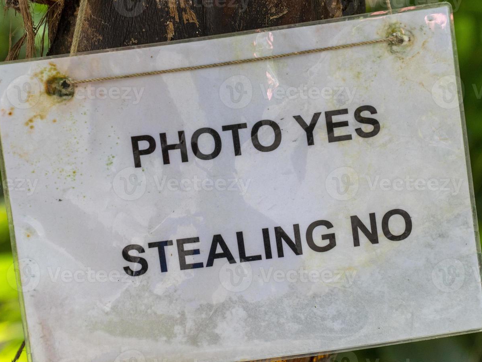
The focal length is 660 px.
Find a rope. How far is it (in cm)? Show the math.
Position in the image: (241, 61)
Edges: (70, 82), (401, 40)
Size in the image = √((401 − 70)² + (82 − 40)²) = 334 px
Actual size ≈ 21.9 cm
Distance = focal length × actual size ÷ size in the image = 660 × 21.9 ÷ 334 = 43.3 cm
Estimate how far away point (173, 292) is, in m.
0.438
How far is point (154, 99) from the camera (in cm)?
43.5
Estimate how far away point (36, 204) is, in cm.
43.3
